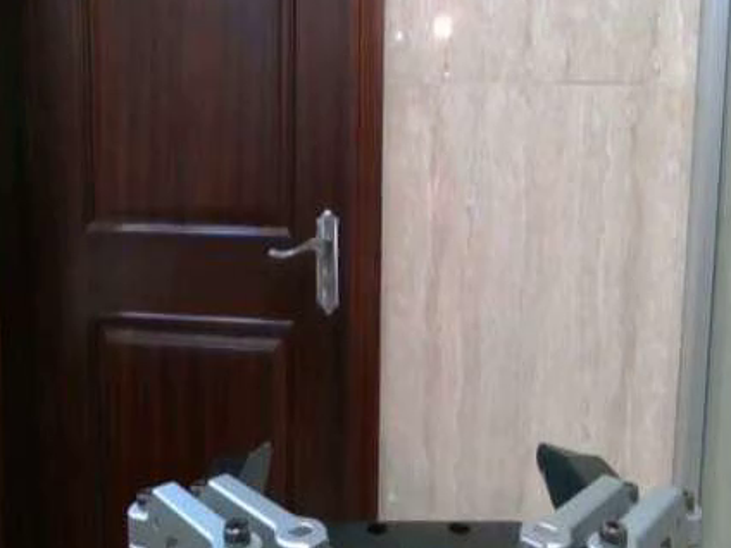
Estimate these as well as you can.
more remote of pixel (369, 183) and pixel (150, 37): pixel (150, 37)
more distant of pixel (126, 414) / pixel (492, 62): pixel (126, 414)
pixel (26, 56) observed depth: 43.4 in
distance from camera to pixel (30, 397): 45.0 in
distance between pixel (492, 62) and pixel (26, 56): 35.3 in
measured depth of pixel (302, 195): 41.6 in
